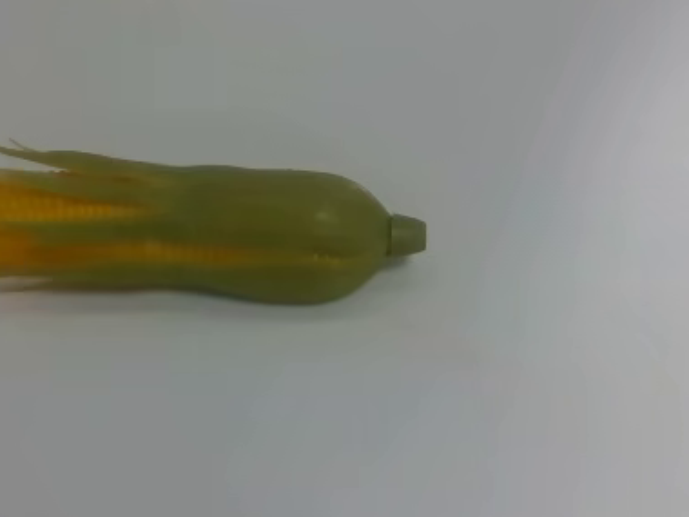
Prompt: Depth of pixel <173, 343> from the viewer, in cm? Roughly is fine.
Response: 43 centimetres.

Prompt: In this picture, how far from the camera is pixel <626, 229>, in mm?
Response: 465 millimetres.

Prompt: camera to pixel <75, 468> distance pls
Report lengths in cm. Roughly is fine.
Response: 40 centimetres.

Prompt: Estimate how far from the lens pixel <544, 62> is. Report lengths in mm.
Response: 522 millimetres.

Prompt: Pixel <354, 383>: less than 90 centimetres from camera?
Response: Yes.

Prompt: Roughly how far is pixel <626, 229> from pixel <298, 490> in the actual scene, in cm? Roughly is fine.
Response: 18 centimetres.

